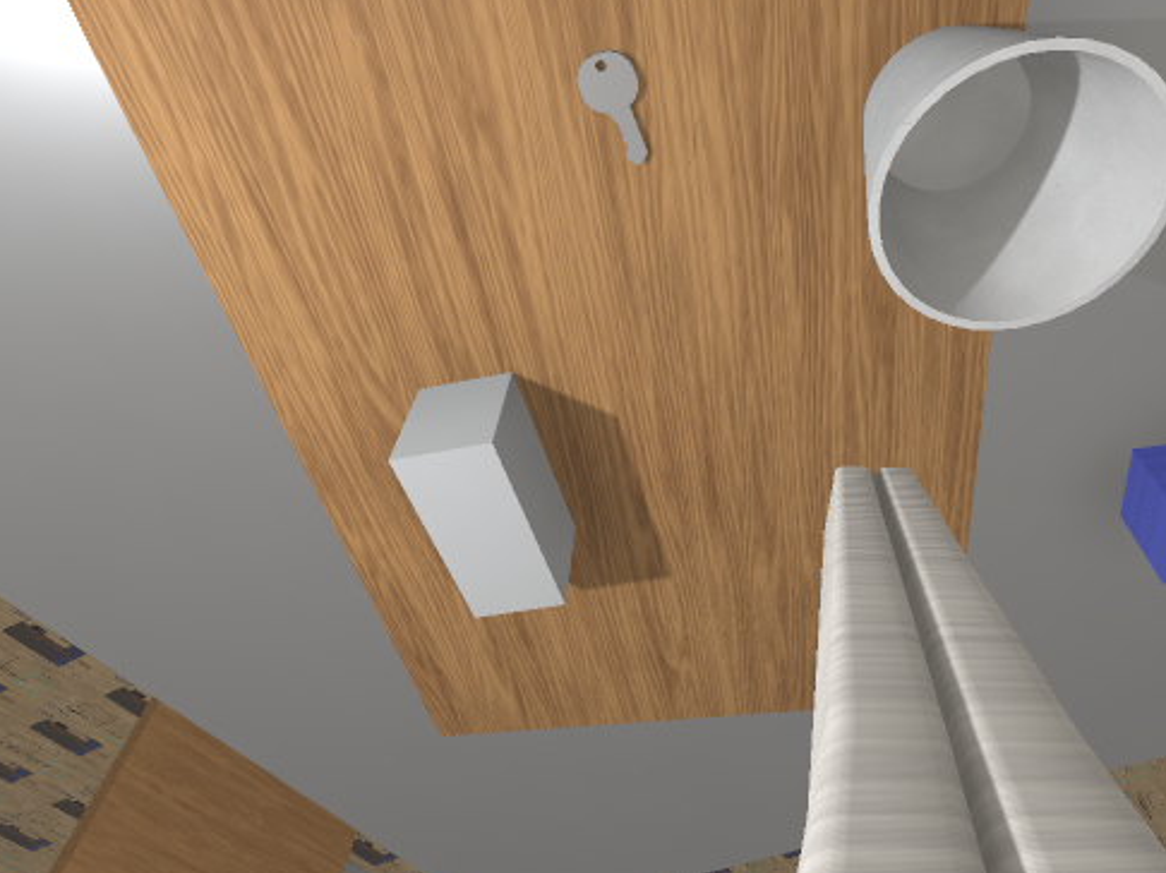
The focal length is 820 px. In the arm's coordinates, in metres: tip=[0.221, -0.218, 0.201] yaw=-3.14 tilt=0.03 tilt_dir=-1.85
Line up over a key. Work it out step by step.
Key: at (615, 97)
Where the gripper would land: (745, 61)
Gap right in the picture ≈ -0.046 m
Gap up in the picture ≈ -0.012 m
Picture right, in the arm's axes = (cos(yaw), sin(yaw)) = (cos(-3.14), sin(-3.14)) = (-1.000, -0.002)
Picture up, in the arm's axes = (-sin(yaw), cos(yaw)) = (0.002, -1.000)
Move = gap right * picture right + gap up * picture up = -0.046 * (-1.000, -0.002) + (-0.012) * (0.002, -1.000) = (0.046, 0.012) m
Goal = tip + move = (0.221, -0.218) + (0.046, 0.012) = (0.267, -0.206) m
Distance to move = sqrt(0.046^2 + 0.012^2) = 0.048 m
Already lined up (within 0.02 m)? 0.048 >= 0.02, so no
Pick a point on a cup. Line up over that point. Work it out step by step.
Cup: at (1016, 171)
Where the gripper would land: (745, 61)
Gap right in the picture ≈ 0.099 m
Gap up in the picture ≈ -0.034 m
Picture right, in the arm's axes = (cos(yaw), sin(yaw)) = (cos(-3.14), sin(-3.14)) = (-1.000, -0.002)
Picture up, in the arm's axes = (-sin(yaw), cos(yaw)) = (0.002, -1.000)
Move = gap right * picture right + gap up * picture up = 0.099 * (-1.000, -0.002) + (-0.034) * (0.002, -1.000) = (-0.099, 0.034) m
Goal = tip + move = (0.221, -0.218) + (-0.099, 0.034) = (0.122, -0.184) m
Distance to move = sqrt((-0.099)^2 + 0.034^2) = 0.105 m
Already lined up (within 0.02 m)? 0.105 >= 0.02, so no
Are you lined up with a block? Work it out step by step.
Block: at (488, 495)
Where the gripper would land: (745, 61)
Gap right in the picture ≈ -0.100 m
Gap up in the picture ≈ -0.163 m
Picture right, in the arm's axes = (cos(yaw), sin(yaw)) = (cos(-3.14), sin(-3.14)) = (-1.000, -0.002)
Picture up, in the arm's axes = (-sin(yaw), cos(yaw)) = (0.002, -1.000)
Move = gap right * picture right + gap up * picture up = -0.100 * (-1.000, -0.002) + (-0.163) * (0.002, -1.000) = (0.100, 0.163) m
Goal = tip + move = (0.221, -0.218) + (0.100, 0.163) = (0.321, -0.055) m
Distance to move = sqrt(0.100^2 + 0.163^2) = 0.191 m
Lined up (within 0.02 m)? 0.191 >= 0.02, so no
